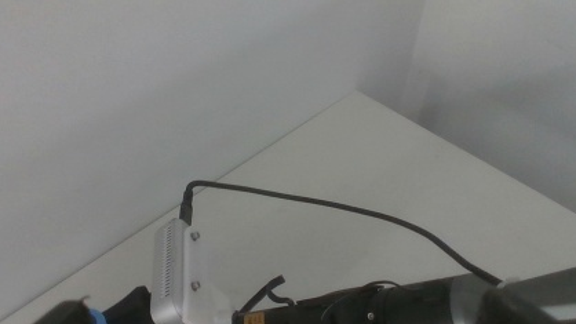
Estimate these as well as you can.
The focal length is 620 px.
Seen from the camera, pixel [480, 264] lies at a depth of 71.1 cm.
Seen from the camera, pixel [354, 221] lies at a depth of 75.3 cm.
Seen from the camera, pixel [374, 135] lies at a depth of 87.2 cm.
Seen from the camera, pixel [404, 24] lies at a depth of 95.5 cm.
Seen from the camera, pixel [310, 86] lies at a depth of 84.7 cm.
